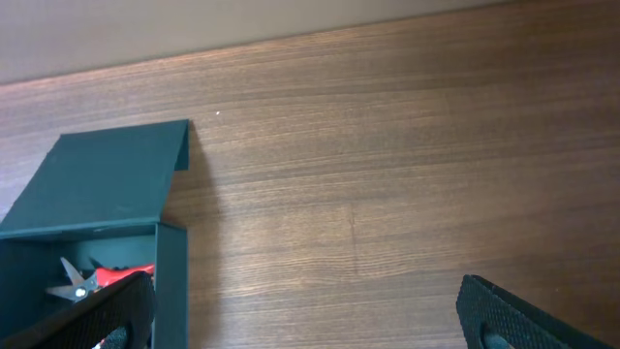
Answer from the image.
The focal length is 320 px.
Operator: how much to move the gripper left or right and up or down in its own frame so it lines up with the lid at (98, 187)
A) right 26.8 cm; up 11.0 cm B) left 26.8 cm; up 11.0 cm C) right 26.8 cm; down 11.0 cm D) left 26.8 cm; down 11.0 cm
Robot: D
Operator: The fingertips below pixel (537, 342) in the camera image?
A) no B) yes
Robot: A
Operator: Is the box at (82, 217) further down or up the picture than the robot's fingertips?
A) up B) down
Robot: A
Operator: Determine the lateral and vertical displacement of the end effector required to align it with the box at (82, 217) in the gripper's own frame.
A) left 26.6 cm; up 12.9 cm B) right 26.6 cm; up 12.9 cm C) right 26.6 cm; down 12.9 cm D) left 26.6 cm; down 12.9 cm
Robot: D
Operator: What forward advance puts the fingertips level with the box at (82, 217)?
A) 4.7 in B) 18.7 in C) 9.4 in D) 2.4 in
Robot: C
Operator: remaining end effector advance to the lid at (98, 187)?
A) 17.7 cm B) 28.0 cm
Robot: B
